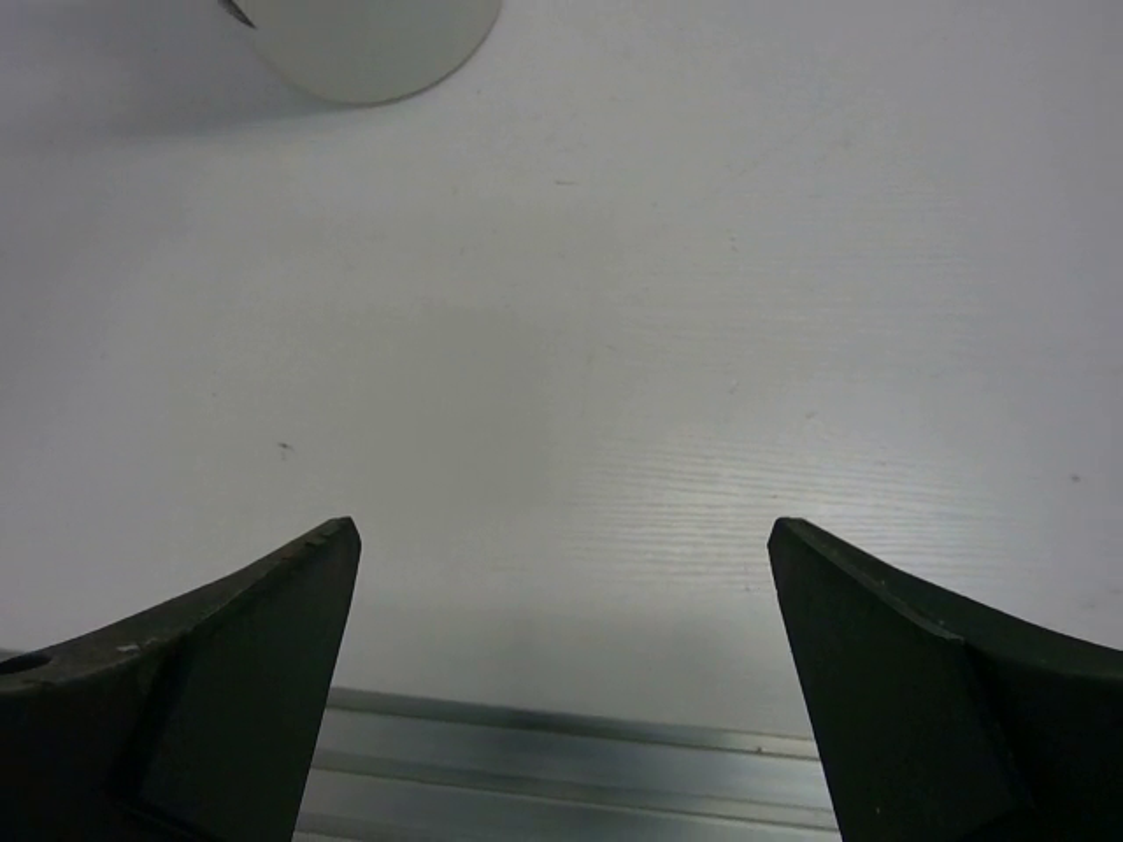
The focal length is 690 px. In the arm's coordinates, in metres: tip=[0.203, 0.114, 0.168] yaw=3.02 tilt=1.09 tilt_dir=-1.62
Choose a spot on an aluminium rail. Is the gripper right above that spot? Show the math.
Aluminium rail: pixel (579, 755)
Spot straight below the gripper: (623, 568)
Gap right in the picture ~ -0.022 m
Gap up in the picture ~ -0.082 m
Picture right, in the arm's axes = (cos(yaw), sin(yaw)) = (cos(3.02), sin(3.02)) = (-0.993, 0.121)
Picture up, in the arm's axes = (-sin(yaw), cos(yaw)) = (-0.121, -0.993)
Move = gap right * picture right + gap up * picture up = -0.022 * (-0.993, 0.121) + (-0.082) * (-0.121, -0.993) = (0.032, 0.079) m
Goal = tip + move = (0.203, 0.114) + (0.032, 0.079) = (0.235, 0.193) m
Distance to move = sqrt(0.032**2 + 0.079**2) = 0.085 m
Lined up (within 0.02 m)? 0.085 >= 0.02, so no
